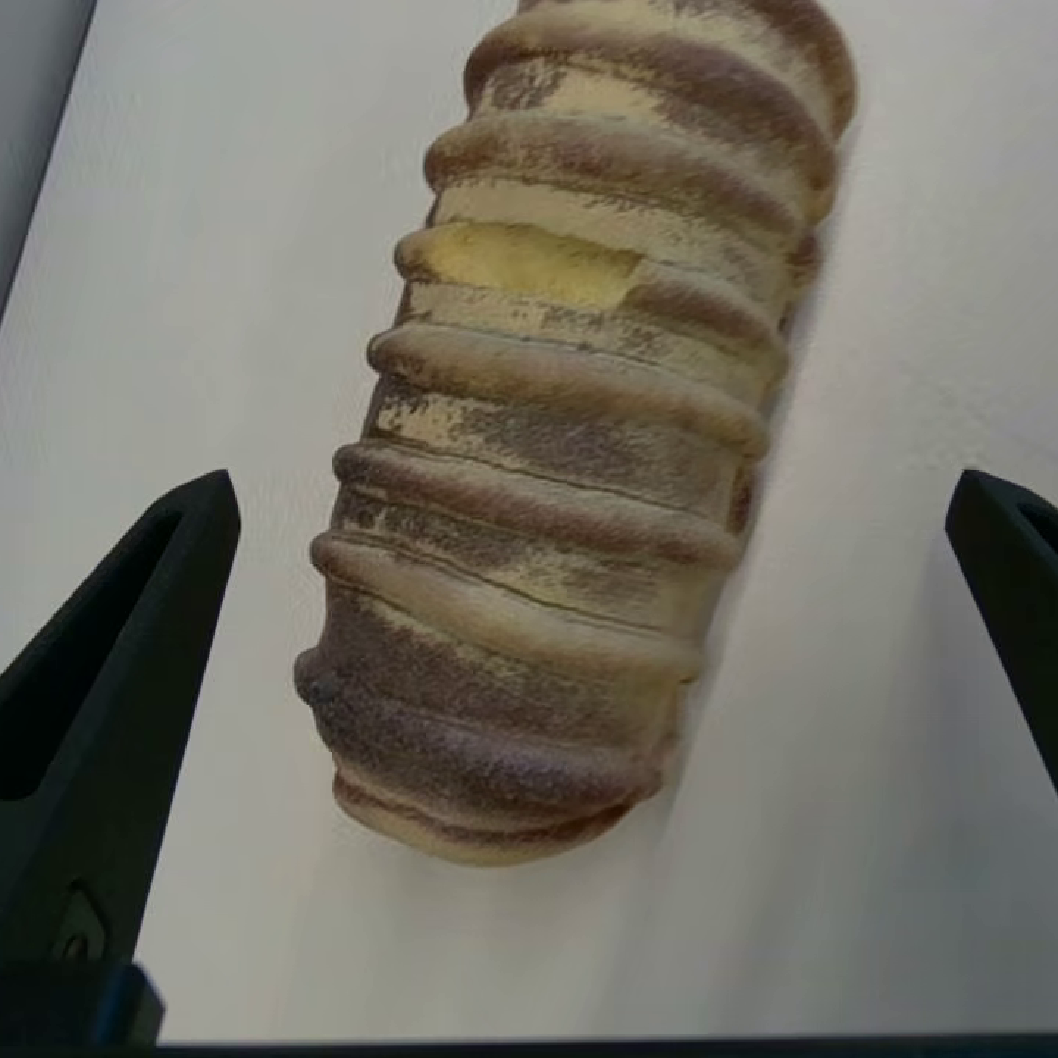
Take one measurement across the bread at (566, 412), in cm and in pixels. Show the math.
Real size ~ 6.5 cm
Edges: (369, 360), (754, 462)
Size in the image = sqrt((754 - 369)**2 + (462 - 360)**2) = 398 px
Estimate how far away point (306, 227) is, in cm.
20.1
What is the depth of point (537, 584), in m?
0.14
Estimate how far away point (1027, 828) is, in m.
0.16
